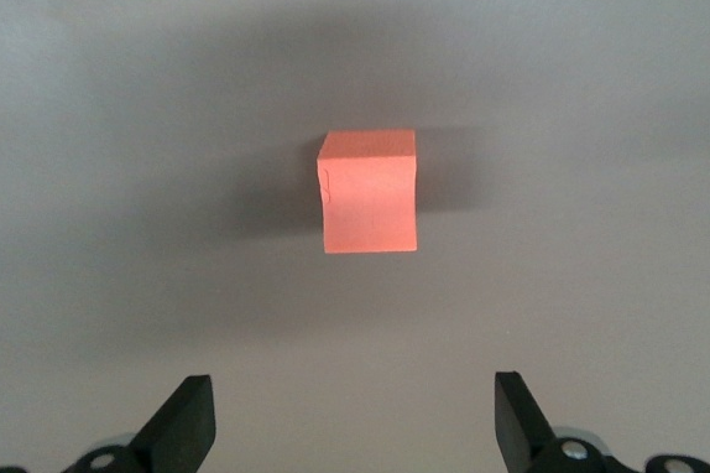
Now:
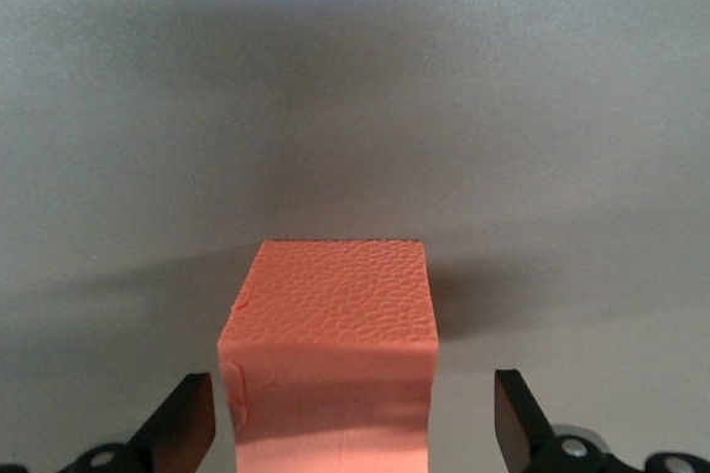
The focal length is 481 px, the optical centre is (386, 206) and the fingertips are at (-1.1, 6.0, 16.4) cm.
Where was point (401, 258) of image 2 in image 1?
[402, 132]
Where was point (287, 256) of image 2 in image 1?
[342, 136]
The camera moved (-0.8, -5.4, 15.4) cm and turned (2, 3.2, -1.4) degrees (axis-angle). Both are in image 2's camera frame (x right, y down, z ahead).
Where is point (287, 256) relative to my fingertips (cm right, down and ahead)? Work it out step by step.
In image 1: (342, 136)
Lens distortion: small
Without the rotation = (342, 136) rotated by (-2, -3.2, 1.4) degrees = (317, 151)
Disparity in y = 151 - 256 = -105 px
Pixels from centre = 151 - 206 = -55 px
Depth = (focal length · move down - pixels from centre · move ahead) / disparity = (481 · (-5.4) - (-55) · 15.4) / (-105) = (-2597.4 - (-847)) / (-105) = -1750.4 / (-105) = 16.7 cm
Right of the camera = (x - centre x) · depth / focal length = (287 - 386) · 16.7 / 481 = -3.4 cm
Down from the camera = (y - centre y) · depth / focal length = (256 - 206) · 16.7 / 481 = 1.7 cm
From the fingertips = (right, down, depth) - fingertips = (-3.4, 1.7, 16.7) - (-1.1, 6.0, 16.4) = (-2.3, -4.3, 0.3) cm
Between the fingers? no
